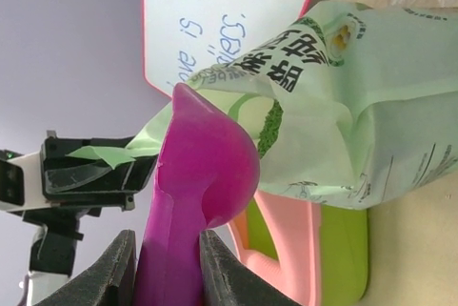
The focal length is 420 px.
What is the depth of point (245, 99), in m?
0.232
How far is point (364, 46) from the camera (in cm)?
26.1
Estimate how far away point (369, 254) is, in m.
0.485
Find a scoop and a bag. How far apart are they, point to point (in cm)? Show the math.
Scoop: pixel (208, 165), depth ~ 18.0 cm
Bag: pixel (382, 96), depth ~ 24.5 cm
Offset across the image ~ 11.9 cm
Depth offset = 24.5 - 18.0 = 6.5 cm
Total distance = sqrt(offset across the image**2 + depth offset**2) = sqrt(11.9**2 + 6.5**2) = 13.6 cm
